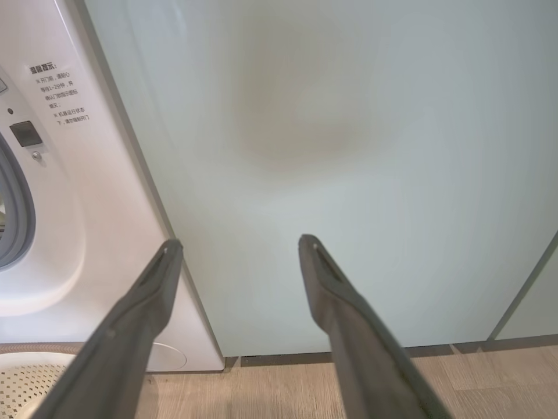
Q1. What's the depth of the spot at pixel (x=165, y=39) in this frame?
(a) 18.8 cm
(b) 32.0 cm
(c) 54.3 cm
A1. (a)

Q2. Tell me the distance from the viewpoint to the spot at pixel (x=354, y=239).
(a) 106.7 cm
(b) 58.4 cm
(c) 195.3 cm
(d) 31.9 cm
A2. (d)

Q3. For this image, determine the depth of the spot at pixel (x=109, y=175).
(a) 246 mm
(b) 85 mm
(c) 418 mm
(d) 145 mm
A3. (a)

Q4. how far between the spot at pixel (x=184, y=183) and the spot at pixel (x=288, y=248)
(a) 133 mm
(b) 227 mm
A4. (a)

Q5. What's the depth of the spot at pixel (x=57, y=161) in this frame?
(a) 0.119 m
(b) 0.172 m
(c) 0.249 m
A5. (c)

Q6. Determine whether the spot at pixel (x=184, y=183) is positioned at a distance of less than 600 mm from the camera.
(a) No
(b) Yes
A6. (b)

